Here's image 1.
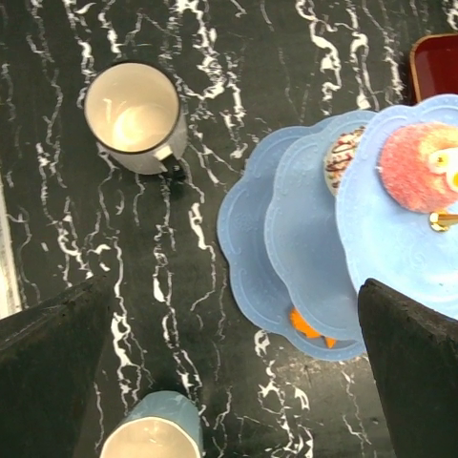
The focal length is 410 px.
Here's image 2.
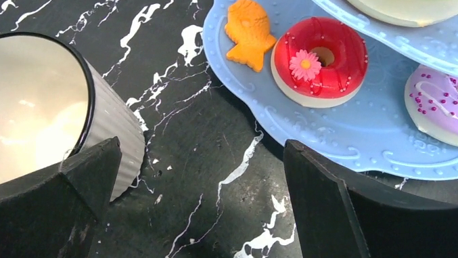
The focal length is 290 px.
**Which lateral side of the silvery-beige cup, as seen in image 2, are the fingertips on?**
right

